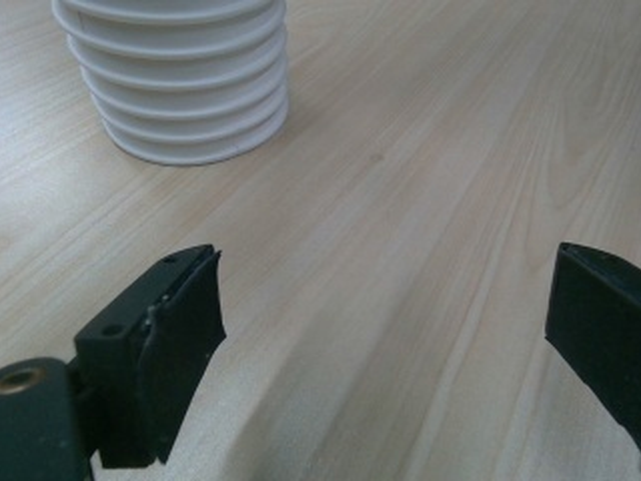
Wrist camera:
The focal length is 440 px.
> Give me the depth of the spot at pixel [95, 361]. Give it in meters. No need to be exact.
Approx. 0.07 meters.
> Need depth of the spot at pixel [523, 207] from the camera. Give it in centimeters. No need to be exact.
Approx. 18 centimeters.
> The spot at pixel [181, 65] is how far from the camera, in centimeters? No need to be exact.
Approx. 16 centimeters.
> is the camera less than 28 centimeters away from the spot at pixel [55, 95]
Yep.
